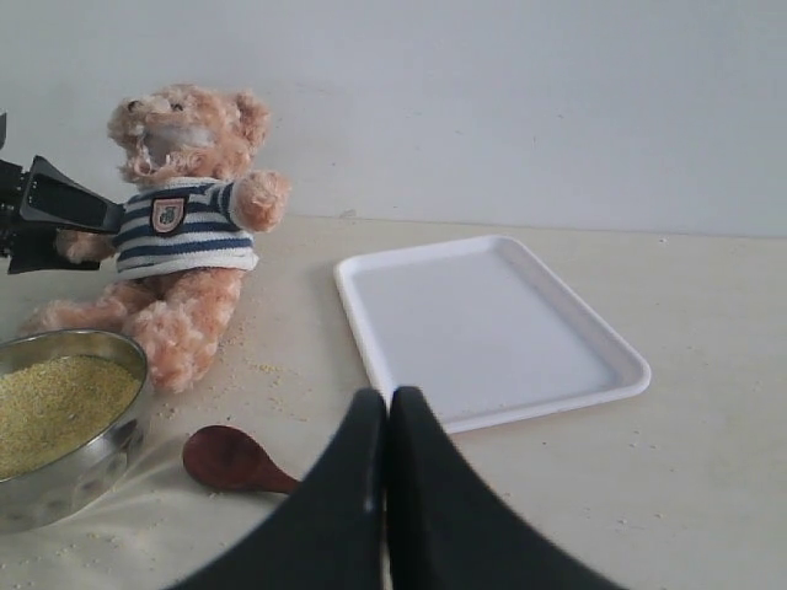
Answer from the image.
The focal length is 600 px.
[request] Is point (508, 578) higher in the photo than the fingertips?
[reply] No.
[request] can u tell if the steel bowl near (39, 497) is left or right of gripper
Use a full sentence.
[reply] The side of the gripper that the steel bowl near (39, 497) is on is the left.
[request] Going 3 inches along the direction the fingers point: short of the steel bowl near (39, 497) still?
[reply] Yes.
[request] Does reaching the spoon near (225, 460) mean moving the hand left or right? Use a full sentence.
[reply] For alignment with the spoon near (225, 460), the direction of travel is left.
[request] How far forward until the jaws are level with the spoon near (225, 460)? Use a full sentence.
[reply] Only counting the approach direction, the spoon near (225, 460) is forward of the fingertip plane by 210 millimeters.
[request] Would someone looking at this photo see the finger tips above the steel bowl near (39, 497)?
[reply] Yes.
